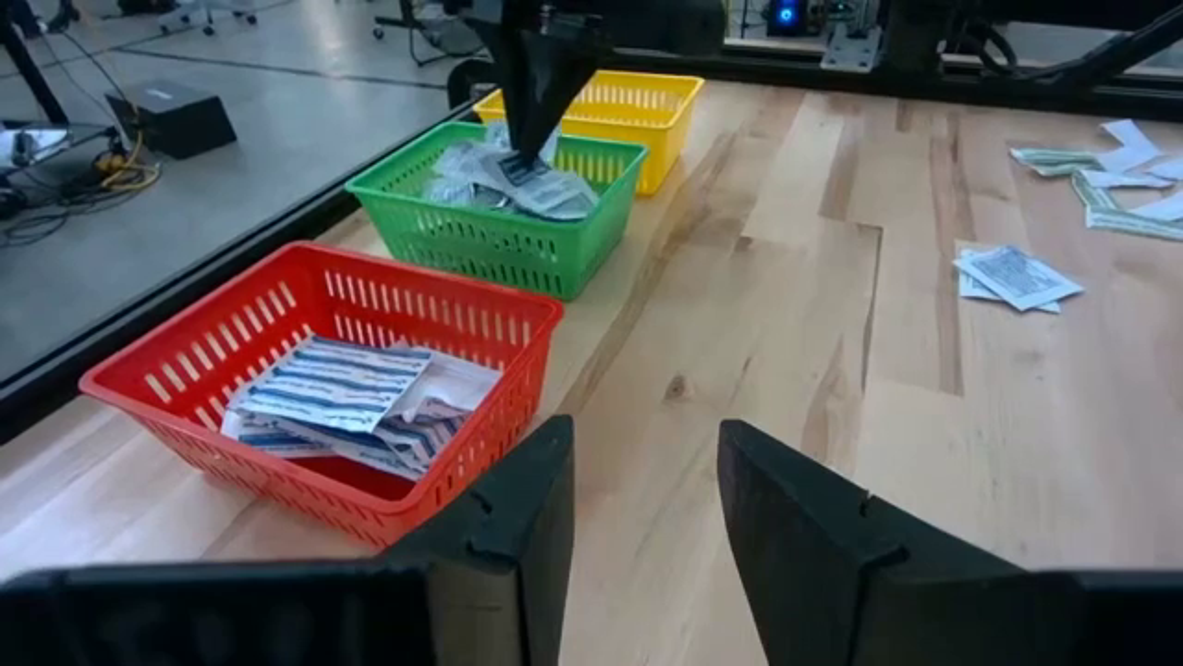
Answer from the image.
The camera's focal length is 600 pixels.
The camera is 20.5 centimetres above the tabletop.
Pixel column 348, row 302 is 3.3 centimetres above the tabletop.
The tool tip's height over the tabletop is 12.0 centimetres.
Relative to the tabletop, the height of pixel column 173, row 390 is 3.5 centimetres.
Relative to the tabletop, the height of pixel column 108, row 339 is 1.7 centimetres.
